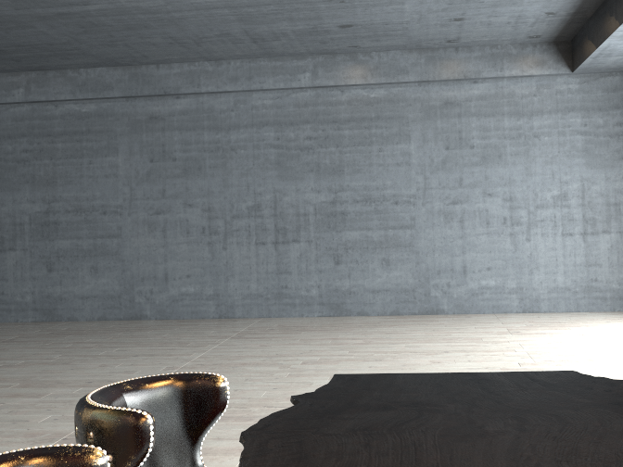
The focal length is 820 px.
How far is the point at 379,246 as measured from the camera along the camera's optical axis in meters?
13.6

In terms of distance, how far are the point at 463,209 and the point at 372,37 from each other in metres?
3.19

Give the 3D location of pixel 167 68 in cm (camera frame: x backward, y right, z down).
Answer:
(-1381, -244, -280)

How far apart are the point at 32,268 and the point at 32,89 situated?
310 centimetres

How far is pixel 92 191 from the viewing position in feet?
46.5

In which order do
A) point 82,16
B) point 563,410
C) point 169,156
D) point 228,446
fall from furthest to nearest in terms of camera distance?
1. point 169,156
2. point 82,16
3. point 228,446
4. point 563,410

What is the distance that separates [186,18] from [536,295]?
6.95 meters

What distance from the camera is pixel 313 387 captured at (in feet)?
25.2

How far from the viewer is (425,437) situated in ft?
7.14

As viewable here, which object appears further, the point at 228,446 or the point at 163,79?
the point at 163,79

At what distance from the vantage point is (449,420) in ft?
7.74

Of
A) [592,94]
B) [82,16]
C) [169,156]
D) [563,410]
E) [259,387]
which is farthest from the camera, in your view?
[169,156]

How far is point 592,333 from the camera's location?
35.2 ft

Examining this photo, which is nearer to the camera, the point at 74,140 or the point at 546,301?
the point at 546,301

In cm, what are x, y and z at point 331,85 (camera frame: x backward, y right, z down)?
(-1347, 33, -244)

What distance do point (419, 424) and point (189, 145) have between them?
39.5ft

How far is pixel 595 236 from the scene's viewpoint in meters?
13.1

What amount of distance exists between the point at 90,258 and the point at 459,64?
703 cm

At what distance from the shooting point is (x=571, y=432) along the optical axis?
2.18 m

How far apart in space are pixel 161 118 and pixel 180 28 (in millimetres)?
2831

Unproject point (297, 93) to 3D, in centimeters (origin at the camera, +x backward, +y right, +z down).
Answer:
(-1370, -24, -236)

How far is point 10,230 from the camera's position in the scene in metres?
14.4
